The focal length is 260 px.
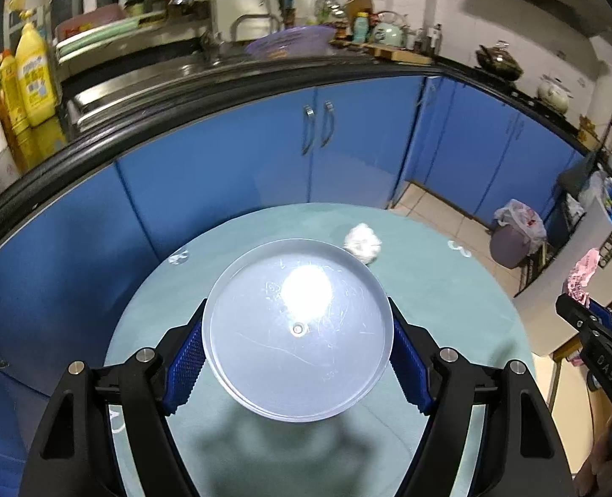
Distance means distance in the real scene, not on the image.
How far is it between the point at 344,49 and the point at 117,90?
70.9 cm

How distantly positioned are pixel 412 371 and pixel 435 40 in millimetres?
1821

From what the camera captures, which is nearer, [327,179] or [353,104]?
[353,104]

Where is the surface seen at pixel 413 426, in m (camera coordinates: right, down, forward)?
(0.110, 0.180, 0.201)

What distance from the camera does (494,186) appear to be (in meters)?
1.153

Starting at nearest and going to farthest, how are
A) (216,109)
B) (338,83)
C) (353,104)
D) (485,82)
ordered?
1. (216,109)
2. (338,83)
3. (353,104)
4. (485,82)

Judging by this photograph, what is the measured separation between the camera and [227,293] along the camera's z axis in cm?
9.6

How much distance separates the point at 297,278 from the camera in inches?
3.94

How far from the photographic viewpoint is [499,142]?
3.277 feet

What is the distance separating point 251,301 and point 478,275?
375mm

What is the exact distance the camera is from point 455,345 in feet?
0.858

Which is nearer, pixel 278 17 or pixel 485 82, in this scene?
pixel 278 17

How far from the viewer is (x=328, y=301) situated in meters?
0.095

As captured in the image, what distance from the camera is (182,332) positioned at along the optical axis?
8.4 centimetres

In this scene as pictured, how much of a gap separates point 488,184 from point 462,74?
0.627 metres

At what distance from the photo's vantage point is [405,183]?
1.406 m

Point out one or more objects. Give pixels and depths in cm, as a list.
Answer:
- blue plastic cup (297, 331): 8.9 cm

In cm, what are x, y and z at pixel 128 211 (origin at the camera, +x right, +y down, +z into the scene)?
(-22.4, -4.5, 27.4)
